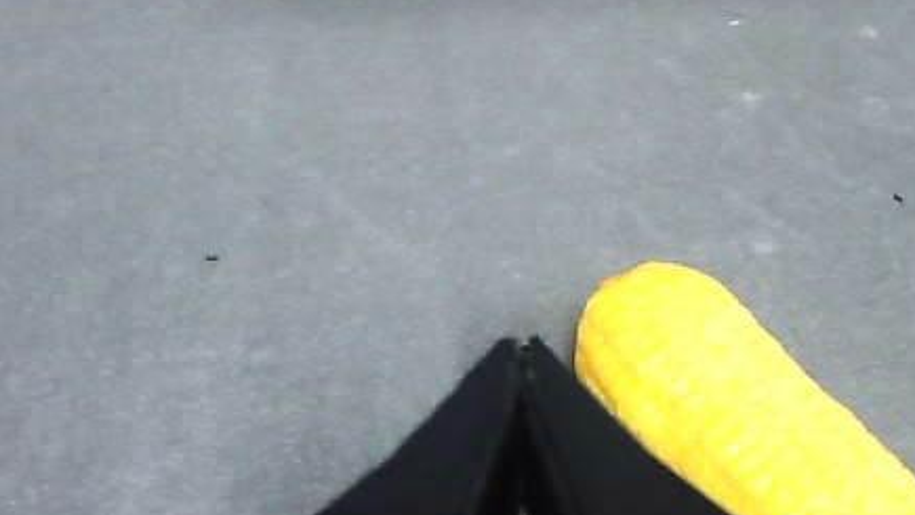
**Question:** how far do the fingers have to go forward to get to the corn
In centimetres, please. Number only.
**Answer:** 7.7

**Question:** I need to center on the corn. Shift left or right?
**Answer:** right

